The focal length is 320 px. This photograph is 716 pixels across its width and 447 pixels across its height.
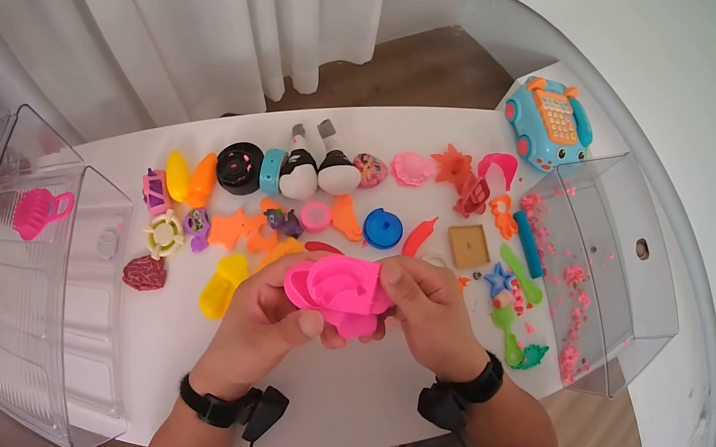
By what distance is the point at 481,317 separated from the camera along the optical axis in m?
0.382

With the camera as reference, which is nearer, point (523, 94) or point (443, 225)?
point (443, 225)

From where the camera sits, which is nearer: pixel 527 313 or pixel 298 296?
pixel 298 296

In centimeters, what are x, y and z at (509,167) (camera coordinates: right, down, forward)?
(22.7, -8.1, 42.4)

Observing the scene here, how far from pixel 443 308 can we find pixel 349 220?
182mm

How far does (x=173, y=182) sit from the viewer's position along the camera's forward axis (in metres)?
0.362

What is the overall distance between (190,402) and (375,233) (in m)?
0.286

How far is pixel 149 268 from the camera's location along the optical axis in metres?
0.336

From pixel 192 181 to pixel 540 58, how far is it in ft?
5.423

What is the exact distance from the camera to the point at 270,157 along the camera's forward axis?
36.5 cm

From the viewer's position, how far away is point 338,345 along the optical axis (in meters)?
0.247

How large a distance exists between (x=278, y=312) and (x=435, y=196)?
0.856 ft

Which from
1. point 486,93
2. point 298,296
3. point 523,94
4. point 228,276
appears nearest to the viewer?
point 298,296

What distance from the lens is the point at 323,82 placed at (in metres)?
1.212

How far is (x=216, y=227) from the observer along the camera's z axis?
370mm

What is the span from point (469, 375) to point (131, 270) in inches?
16.36

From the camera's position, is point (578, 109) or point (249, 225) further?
point (578, 109)

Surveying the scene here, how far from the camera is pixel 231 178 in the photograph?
370 mm

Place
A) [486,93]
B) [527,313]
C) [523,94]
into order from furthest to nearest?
[486,93]
[523,94]
[527,313]

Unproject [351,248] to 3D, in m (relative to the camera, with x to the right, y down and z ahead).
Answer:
(-0.008, 0.031, 0.388)

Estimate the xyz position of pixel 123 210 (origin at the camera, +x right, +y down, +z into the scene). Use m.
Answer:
(-0.331, -0.016, 0.357)

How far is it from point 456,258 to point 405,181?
0.403ft

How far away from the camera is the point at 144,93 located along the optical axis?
2.078 ft
